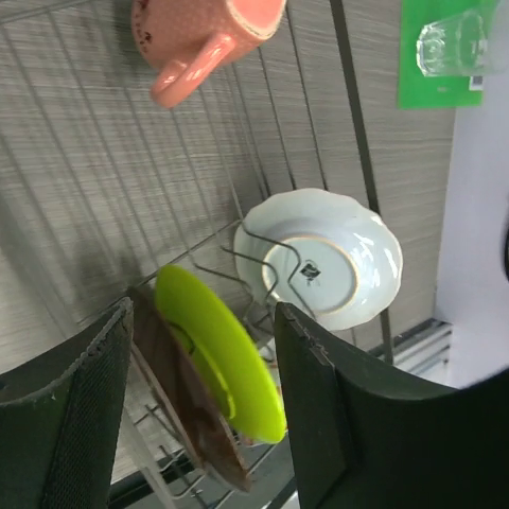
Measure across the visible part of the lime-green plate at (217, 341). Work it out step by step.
Physical span: about 13.5 cm
Edge pixels: (168, 265), (277, 441)
Span in pixels = sqrt((277 - 168)^2 + (441 - 265)^2) = 207 px
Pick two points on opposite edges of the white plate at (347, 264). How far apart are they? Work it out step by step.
Physical span: about 14.4 cm
Edge pixels: (241, 226), (399, 286)
Span in pixels = sqrt((399 - 241)^2 + (286 - 226)^2) = 169 px
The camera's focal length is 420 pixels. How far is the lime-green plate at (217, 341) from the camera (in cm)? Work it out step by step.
Distance = focal length * physical span / span in pixels = 420 * 13.5 / 207 = 27.4 cm
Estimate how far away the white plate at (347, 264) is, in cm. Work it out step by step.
Distance = focal length * physical span / span in pixels = 420 * 14.4 / 169 = 35.8 cm
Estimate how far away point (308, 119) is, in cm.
43.4
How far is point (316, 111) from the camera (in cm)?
44.0
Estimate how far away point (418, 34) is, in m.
0.529
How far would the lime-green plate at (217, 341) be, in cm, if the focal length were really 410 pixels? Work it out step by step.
Distance = focal length * physical span / span in pixels = 410 * 13.5 / 207 = 26.7 cm
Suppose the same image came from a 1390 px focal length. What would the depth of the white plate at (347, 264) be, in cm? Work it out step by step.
Distance = focal length * physical span / span in pixels = 1390 * 14.4 / 169 = 118.4 cm
